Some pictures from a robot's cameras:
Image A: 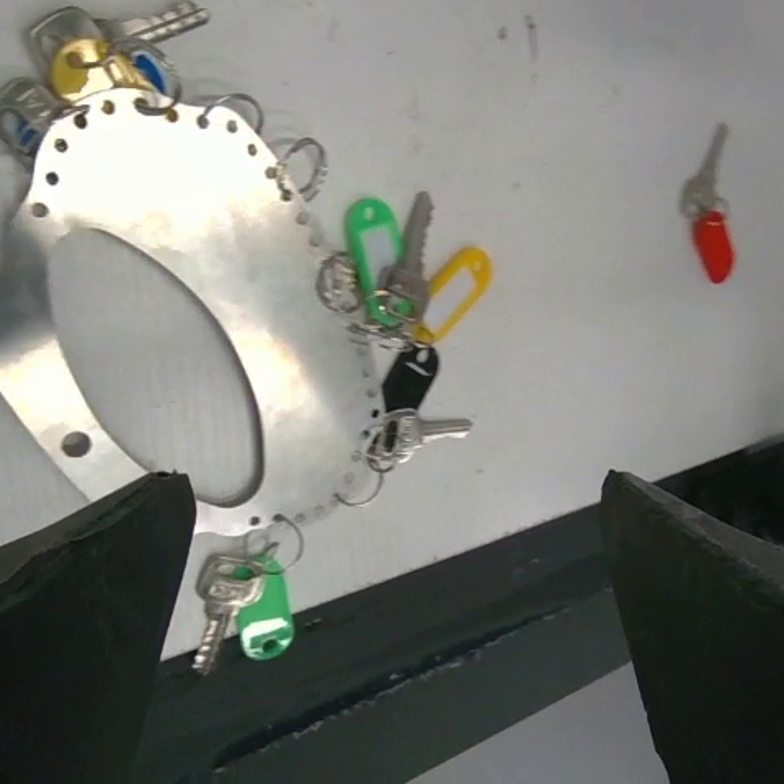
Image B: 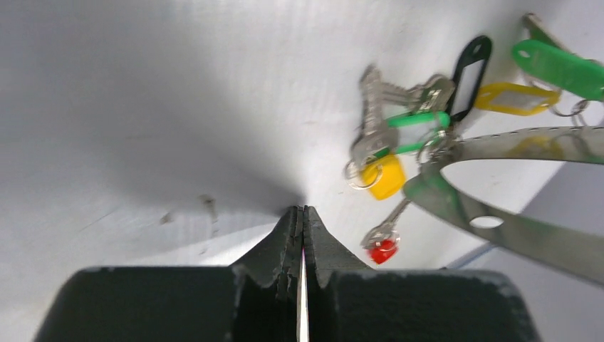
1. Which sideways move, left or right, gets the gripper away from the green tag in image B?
Left
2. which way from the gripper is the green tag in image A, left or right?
Left
